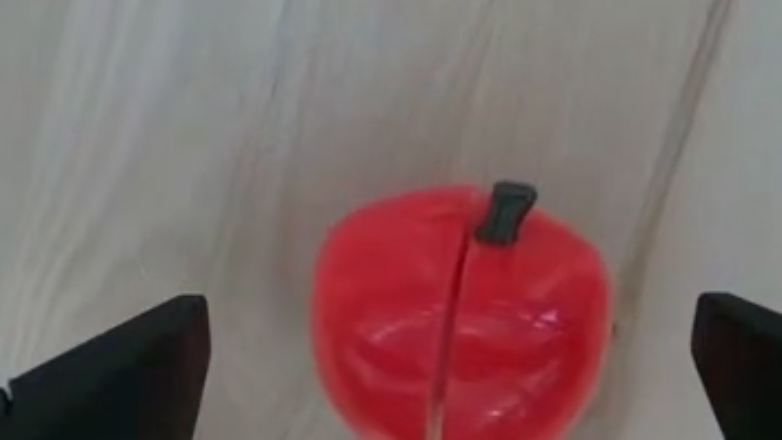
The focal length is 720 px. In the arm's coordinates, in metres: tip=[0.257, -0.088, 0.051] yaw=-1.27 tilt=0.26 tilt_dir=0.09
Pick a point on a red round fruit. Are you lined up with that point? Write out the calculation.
Red round fruit: at (458, 330)
Where the gripper would land: (451, 318)
Offset right in the image ≈ 0.001 m
Offset up in the image ≈ -0.001 m
Image right, in the arm's axes = (cos(yaw), sin(yaw)) = (cos(-1.27), sin(-1.27)) = (0.296, -0.955)
Image up, in the arm's axes = (-sin(yaw), cos(yaw)) = (0.955, 0.296)
Move = offset right × image right + offset up × image up = 0.001 × (0.296, -0.955) + (-0.001) × (0.955, 0.296) = (-0.001, -0.001) m
Goal = tip + move = (0.257, -0.088) + (-0.001, -0.001) = (0.256, -0.089) m
Length of the move = √((-0.001)² + (-0.001)²) = 0.001 m
Lined up (within 0.02 m)? 0.001 < 0.02, so yes
